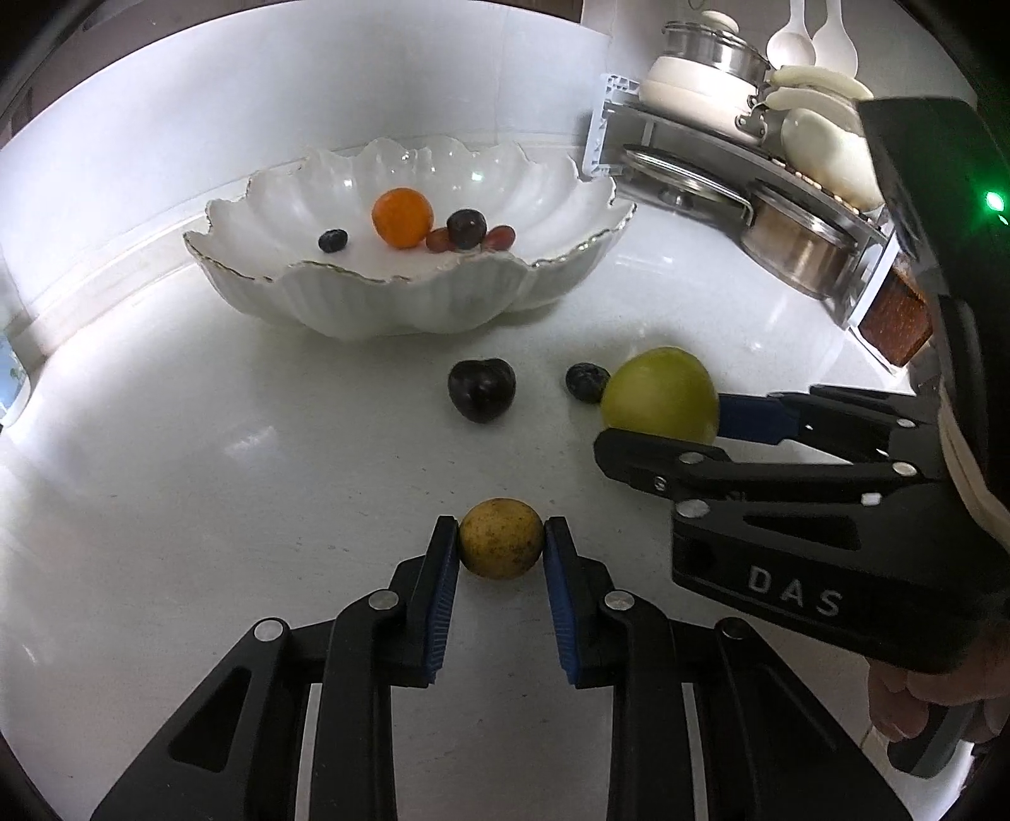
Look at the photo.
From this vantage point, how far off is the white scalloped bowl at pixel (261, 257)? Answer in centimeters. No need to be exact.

The white scalloped bowl at pixel (261, 257) has a depth from the camera of 21 centimeters.

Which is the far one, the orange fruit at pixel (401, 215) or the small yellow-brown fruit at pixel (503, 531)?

Given the orange fruit at pixel (401, 215) and the small yellow-brown fruit at pixel (503, 531), the farther one from the lens is the orange fruit.

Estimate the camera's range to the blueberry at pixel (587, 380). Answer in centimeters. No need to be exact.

The blueberry at pixel (587, 380) lies at roughly 18 centimeters from the camera.

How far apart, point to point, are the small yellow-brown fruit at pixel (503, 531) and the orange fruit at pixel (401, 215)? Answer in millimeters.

The distance separating the small yellow-brown fruit at pixel (503, 531) and the orange fruit at pixel (401, 215) is roughly 222 millimeters.

